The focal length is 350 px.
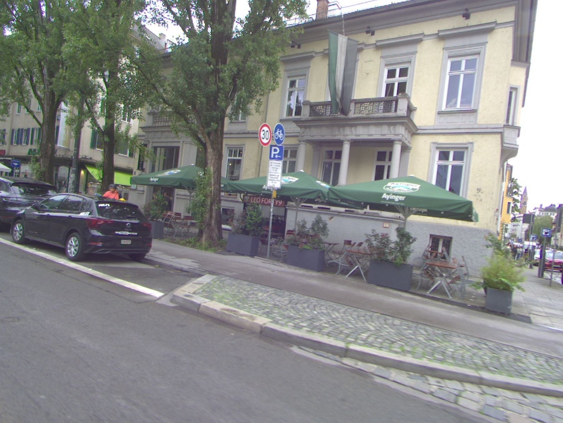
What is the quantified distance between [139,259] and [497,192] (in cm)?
1540

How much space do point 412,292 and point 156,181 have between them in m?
10.1

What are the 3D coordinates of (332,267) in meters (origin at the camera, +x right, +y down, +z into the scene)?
(1.62, 1.71, 10.89)

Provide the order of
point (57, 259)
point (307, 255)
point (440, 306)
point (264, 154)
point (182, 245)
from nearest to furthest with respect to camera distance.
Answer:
point (440, 306) < point (57, 259) < point (307, 255) < point (182, 245) < point (264, 154)

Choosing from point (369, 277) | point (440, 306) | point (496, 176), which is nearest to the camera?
point (440, 306)

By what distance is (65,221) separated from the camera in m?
7.94

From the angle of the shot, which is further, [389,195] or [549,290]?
[549,290]

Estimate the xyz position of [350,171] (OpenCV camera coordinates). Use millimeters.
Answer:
(3344, -1841, 16568)

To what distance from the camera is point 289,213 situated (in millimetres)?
16322

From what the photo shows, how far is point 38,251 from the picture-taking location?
8.39 meters

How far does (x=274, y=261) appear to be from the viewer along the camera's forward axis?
1053 cm

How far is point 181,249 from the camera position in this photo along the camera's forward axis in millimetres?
11132

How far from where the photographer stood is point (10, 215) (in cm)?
1032

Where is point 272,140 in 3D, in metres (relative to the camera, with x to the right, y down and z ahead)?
(-0.25, -1.88, 9.62)

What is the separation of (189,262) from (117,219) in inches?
80.3

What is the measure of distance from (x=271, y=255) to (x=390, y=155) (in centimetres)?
766

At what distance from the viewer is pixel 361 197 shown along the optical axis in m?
8.83

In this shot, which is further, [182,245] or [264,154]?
[264,154]

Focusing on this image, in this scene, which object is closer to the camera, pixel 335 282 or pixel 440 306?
pixel 440 306

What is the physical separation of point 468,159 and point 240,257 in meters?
10.1

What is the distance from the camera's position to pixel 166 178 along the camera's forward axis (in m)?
13.2

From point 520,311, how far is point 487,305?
0.81 meters

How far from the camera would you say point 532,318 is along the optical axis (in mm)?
6908
